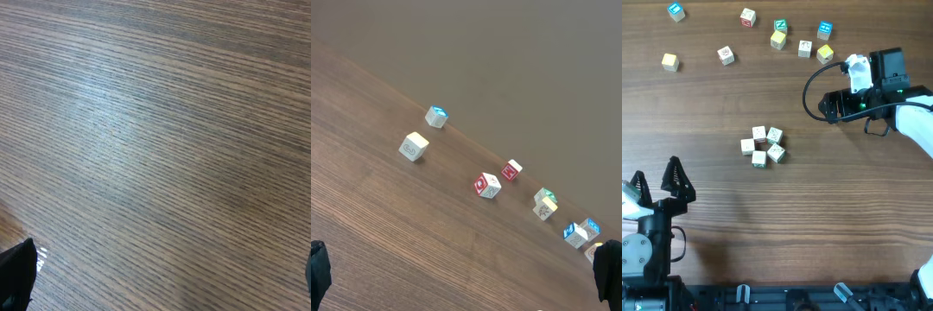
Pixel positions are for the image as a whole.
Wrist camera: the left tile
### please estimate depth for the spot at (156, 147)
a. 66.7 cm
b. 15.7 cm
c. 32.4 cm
b.

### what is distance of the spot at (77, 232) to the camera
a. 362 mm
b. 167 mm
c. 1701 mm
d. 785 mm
b.

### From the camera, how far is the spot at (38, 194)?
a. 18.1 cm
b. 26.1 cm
a.

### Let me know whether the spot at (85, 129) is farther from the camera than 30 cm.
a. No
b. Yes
a.

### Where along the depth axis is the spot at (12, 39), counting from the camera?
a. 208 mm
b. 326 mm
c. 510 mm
a.

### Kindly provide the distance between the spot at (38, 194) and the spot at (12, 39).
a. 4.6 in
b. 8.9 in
a.

